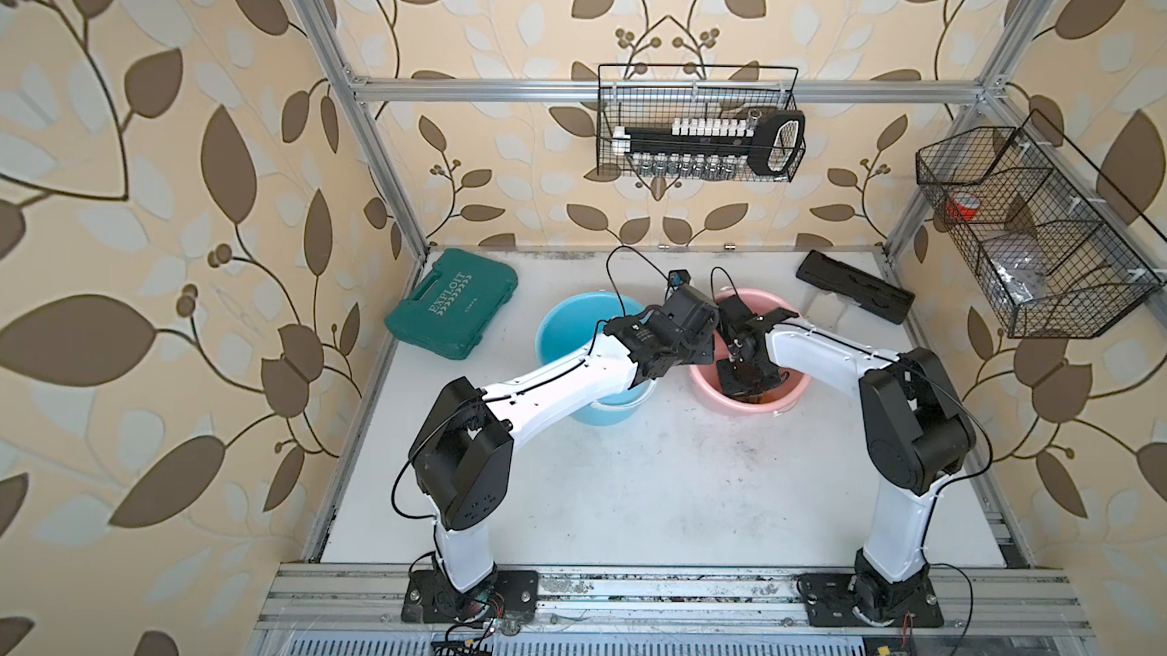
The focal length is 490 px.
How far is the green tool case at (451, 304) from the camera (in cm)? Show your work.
Actual size ~ 24.7 cm
Edges: (417, 347), (485, 262)
Size in the image = sqrt((485 - 417)**2 + (347 - 262)**2) = 109 px
Distance from the camera = focal length * actual size / size in the image = 490 * 24.7 / 109 = 111.0 cm
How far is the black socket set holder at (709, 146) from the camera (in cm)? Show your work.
Actual size ~ 10.4 cm
Edges: (709, 117), (709, 176)
Size in the image = 176 - 117 = 59 px
Distance from the camera = focal length * actual size / size in the image = 490 * 10.4 / 59 = 86.4 cm
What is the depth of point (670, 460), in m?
0.90
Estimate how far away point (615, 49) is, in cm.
89.3
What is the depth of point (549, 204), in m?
1.16
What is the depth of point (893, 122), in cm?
100.2
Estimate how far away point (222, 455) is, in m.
0.67
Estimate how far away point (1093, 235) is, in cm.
69.5
